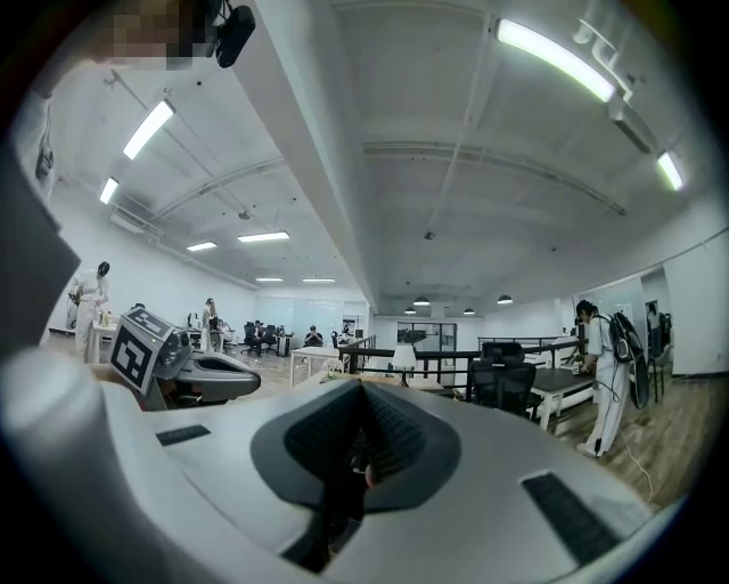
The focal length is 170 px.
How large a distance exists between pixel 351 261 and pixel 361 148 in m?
1.429

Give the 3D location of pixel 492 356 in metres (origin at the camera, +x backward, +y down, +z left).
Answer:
(-1.052, 0.489, -0.954)

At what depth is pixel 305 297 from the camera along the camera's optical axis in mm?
5757

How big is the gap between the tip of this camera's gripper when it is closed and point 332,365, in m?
1.522

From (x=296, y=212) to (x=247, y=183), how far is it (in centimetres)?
113.1

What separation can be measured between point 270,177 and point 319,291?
397.8cm

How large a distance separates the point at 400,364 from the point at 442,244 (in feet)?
11.845

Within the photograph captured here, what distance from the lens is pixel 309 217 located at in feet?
11.175

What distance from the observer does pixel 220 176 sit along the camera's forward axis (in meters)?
1.887

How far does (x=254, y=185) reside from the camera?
95.18 inches

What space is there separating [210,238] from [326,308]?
4.263m

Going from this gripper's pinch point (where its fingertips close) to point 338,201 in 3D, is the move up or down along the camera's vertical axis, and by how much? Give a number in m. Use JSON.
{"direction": "up", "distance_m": 0.728}

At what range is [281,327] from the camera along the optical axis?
17.961 ft

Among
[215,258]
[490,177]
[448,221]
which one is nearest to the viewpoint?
[490,177]

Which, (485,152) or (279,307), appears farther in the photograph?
(279,307)

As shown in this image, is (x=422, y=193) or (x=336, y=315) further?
(x=336, y=315)

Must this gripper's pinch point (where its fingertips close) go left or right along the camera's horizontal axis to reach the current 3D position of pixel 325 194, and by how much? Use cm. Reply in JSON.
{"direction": "left", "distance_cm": 26.5}

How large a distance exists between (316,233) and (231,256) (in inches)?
145.29

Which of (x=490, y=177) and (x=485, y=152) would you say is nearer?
(x=485, y=152)

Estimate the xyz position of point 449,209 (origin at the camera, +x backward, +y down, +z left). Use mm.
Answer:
(-2807, -1503, -1576)

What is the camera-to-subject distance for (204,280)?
4.564m

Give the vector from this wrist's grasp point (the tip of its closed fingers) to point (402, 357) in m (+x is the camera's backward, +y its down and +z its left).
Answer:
(-1.253, 0.507, -0.329)

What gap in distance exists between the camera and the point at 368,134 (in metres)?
1.523

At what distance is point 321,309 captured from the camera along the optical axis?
5.626 metres

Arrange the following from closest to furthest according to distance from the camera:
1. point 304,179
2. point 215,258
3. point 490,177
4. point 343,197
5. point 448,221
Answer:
point 304,179
point 343,197
point 490,177
point 448,221
point 215,258

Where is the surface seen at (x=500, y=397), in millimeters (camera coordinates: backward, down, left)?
(-943, 790, -1008)

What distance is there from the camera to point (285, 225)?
366.5 cm
